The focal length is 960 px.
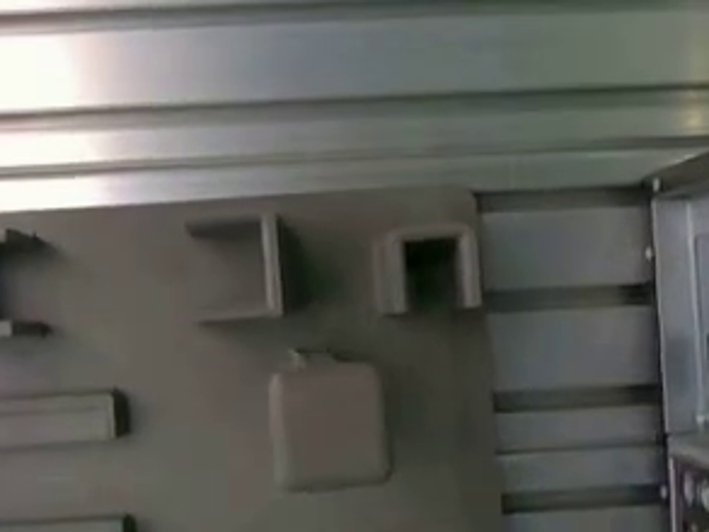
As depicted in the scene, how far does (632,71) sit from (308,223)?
0.144 metres

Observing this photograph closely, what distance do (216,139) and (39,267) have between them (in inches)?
3.32

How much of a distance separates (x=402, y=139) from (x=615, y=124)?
0.085m

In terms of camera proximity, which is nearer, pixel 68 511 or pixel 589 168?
pixel 68 511

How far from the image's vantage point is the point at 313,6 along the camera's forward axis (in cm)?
38.1

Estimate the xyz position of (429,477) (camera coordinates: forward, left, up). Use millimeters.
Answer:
(369, -29, -81)

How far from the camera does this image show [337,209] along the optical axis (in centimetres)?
37.0

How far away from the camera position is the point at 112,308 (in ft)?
1.189

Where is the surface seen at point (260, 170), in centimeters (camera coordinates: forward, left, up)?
(37.6, 3.7, 3.7)

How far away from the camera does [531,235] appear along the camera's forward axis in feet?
1.257

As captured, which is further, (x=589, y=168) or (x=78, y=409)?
(x=589, y=168)

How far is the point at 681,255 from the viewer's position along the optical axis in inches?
14.80

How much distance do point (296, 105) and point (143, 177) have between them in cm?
6.6

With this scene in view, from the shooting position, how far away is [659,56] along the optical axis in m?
0.390

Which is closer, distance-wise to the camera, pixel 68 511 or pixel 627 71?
pixel 68 511

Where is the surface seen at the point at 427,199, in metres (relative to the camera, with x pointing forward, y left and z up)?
(0.374, -0.028, 0.026)

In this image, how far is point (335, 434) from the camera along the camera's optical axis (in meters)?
0.229

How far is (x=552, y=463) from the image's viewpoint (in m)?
0.380

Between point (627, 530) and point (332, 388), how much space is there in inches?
7.95

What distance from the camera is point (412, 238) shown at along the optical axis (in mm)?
336

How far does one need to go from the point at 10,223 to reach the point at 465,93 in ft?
0.605
